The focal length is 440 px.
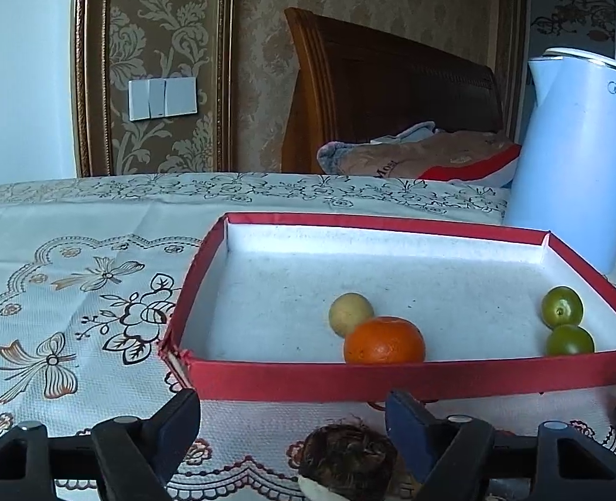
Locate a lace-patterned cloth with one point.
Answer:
(5, 301)

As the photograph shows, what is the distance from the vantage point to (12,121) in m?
0.710

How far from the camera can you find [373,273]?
357 mm

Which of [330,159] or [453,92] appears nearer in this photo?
[330,159]

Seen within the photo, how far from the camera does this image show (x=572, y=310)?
27.5 centimetres

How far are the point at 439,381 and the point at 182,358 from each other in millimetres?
130

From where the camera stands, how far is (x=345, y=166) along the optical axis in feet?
3.794

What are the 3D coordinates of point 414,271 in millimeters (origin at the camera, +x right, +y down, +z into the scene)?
(90, 17, 364)

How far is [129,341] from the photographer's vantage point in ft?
0.826

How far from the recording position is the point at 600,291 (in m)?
0.310

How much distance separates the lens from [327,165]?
1.197 m

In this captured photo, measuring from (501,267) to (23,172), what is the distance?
0.872m

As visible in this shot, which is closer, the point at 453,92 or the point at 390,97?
the point at 390,97

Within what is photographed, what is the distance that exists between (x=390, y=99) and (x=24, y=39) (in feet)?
3.871

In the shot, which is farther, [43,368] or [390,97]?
[390,97]

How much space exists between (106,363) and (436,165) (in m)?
1.119

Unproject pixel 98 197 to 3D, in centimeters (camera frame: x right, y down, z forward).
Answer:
(-26.7, -7.2, 51.4)

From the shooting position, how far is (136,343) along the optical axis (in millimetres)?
251
